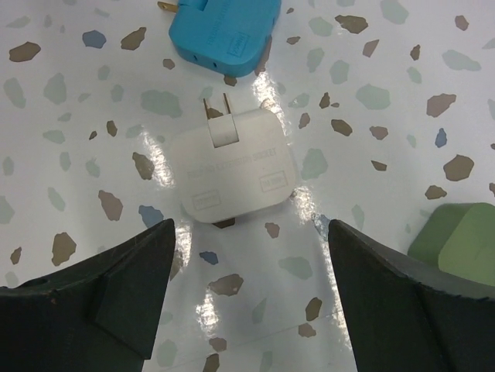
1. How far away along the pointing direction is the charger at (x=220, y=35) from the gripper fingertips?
9.9 centimetres
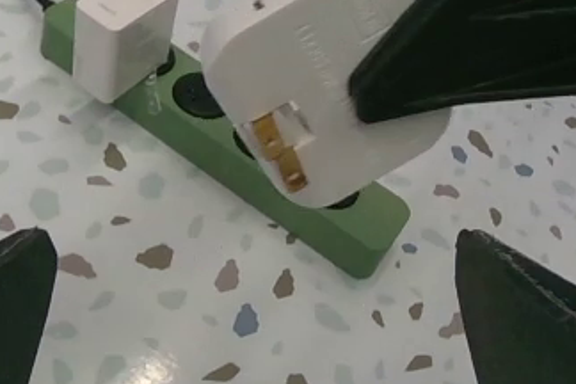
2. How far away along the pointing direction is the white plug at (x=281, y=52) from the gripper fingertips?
4.9 centimetres
